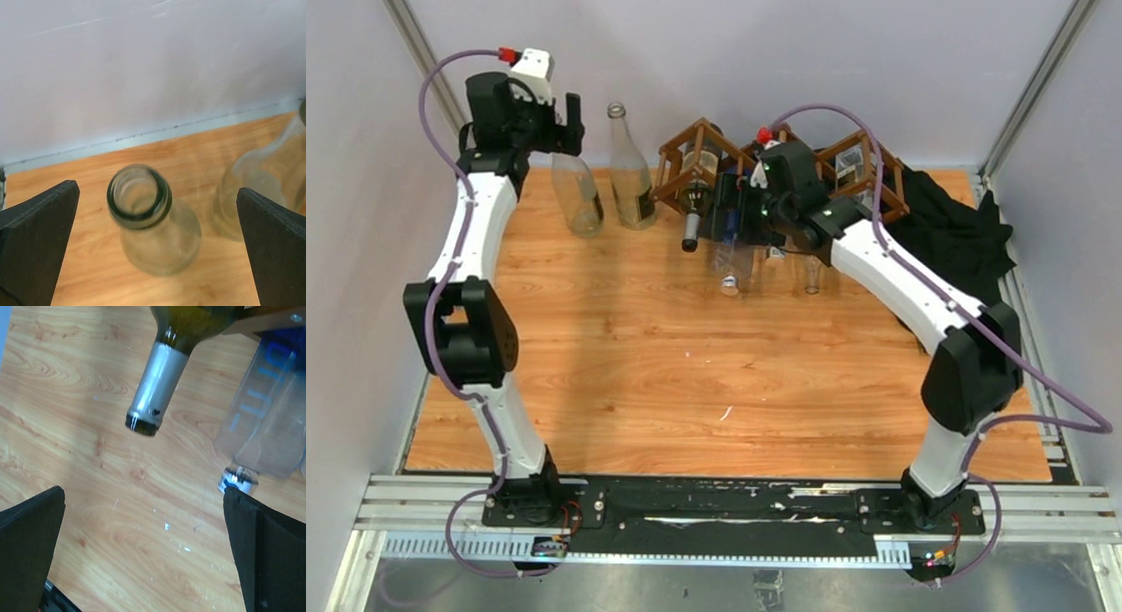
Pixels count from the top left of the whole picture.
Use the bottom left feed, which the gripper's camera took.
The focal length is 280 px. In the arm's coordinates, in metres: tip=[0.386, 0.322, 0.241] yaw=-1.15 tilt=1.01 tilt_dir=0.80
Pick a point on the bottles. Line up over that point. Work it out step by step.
Bottles: pixel (275, 407)
Where the gripper would land: (239, 479)
Error right in the image ≈ 0.051 m
Error up in the image ≈ 0.068 m
Image right, in the arm's axes = (cos(yaw), sin(yaw)) = (cos(-1.15), sin(-1.15)) = (0.408, -0.913)
Image up, in the arm's axes = (-sin(yaw), cos(yaw)) = (0.913, 0.408)
Move = error right × image right + error up × image up = 0.051 × (0.408, -0.913) + 0.068 × (0.913, 0.408) = (0.083, -0.019) m
Target = tip + move = (0.386, 0.322) + (0.083, -0.019) = (0.469, 0.303) m
Length of the move = √(0.083² + (-0.019)²) = 0.085 m
Lined up to begin with (within 0.02 m)? 0.085 ≥ 0.02, so no
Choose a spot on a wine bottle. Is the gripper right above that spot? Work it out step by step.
Wine bottle: pixel (158, 370)
Where the gripper would land: (239, 479)
Error right in the image ≈ -0.017 m
Error up in the image ≈ 0.085 m
Image right, in the arm's axes = (cos(yaw), sin(yaw)) = (cos(-1.15), sin(-1.15)) = (0.408, -0.913)
Image up, in the arm's axes = (-sin(yaw), cos(yaw)) = (0.913, 0.408)
Move = error right × image right + error up × image up = -0.017 × (0.408, -0.913) + 0.085 × (0.913, 0.408) = (0.071, 0.050) m
Target = tip + move = (0.386, 0.322) + (0.071, 0.050) = (0.457, 0.372) m
Length of the move = √(0.071² + 0.050²) = 0.087 m
Lined up (within 0.02 m)? 0.087 ≥ 0.02, so no
